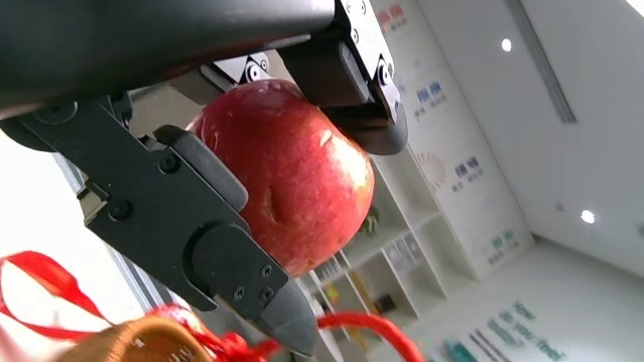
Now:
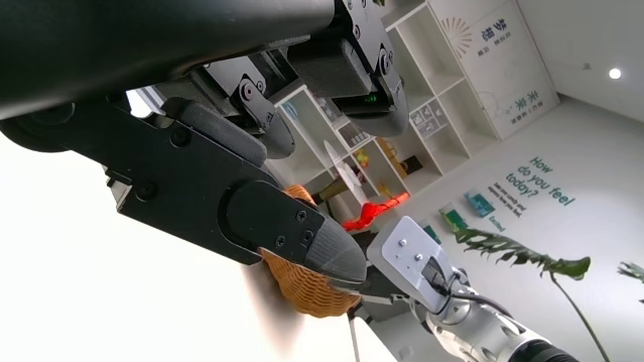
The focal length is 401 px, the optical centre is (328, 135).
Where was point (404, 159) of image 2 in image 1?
[378, 298]
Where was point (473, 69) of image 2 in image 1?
[448, 204]
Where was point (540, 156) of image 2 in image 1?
[521, 300]
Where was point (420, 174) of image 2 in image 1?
[394, 316]
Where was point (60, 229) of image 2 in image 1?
out of view
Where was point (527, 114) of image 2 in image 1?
[504, 254]
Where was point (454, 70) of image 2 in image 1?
[429, 204]
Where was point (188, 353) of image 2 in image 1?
out of view
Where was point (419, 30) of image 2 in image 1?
[395, 163]
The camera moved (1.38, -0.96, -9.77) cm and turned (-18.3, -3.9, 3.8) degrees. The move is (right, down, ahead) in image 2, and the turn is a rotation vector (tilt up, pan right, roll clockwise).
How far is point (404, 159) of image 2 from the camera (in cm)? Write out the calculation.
In image 1: (378, 298)
Lens distortion: small
Without the rotation = (378, 298) rotated by (18.3, 3.9, -3.8) degrees = (408, 159)
Disparity in x = 408 − 404 = 4 px, too small to triangulate
Depth by eye ≈ 429.9 cm
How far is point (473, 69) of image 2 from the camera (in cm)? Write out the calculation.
In image 1: (448, 204)
Lens distortion: small
Without the rotation = (448, 204) rotated by (18.3, 3.9, -3.8) degrees = (479, 66)
Disparity in x = 479 − 473 = 6 px, too small to triangulate
Depth by eye ≈ 370.8 cm
